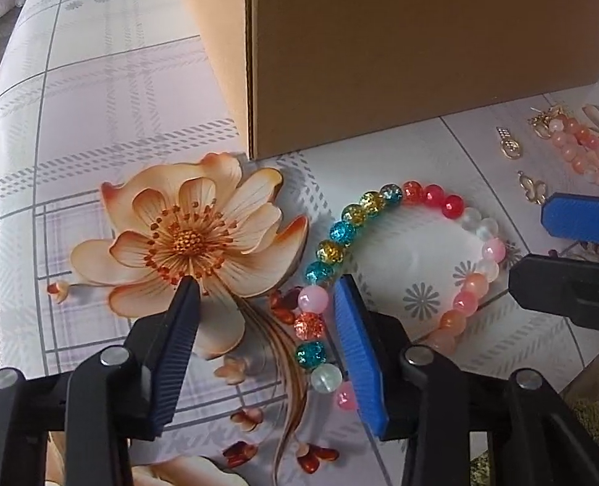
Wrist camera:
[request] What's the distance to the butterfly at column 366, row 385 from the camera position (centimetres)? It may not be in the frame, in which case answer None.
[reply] None
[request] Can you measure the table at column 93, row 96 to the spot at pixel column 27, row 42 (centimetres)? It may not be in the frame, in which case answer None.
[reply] about 10.2 cm
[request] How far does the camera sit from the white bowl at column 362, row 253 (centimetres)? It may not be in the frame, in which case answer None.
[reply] None
